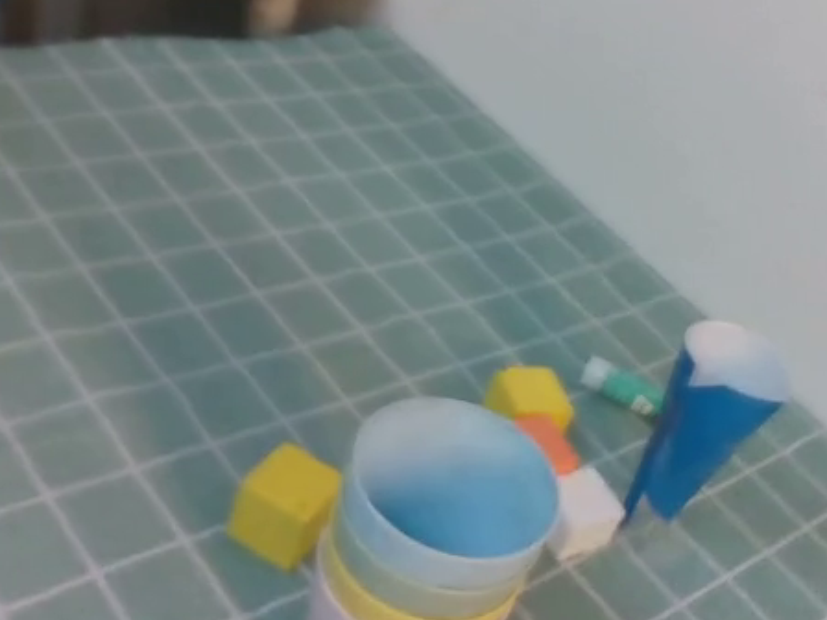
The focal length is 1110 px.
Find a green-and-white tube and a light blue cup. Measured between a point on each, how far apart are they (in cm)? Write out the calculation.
Green-and-white tube: pixel (624, 388), depth ≈ 62.6 cm
Light blue cup: pixel (453, 489), depth ≈ 41.5 cm
Difference in the image plane ≈ 8.8 cm
Depth difference = 62.6 - 41.5 = 21.1 cm
Total distance = sqrt(difference in the image plane^2 + depth difference^2) = sqrt(8.8^2 + 21.1^2) = 22.9 cm
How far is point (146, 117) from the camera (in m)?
0.68
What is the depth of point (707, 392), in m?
0.49
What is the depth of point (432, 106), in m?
0.81
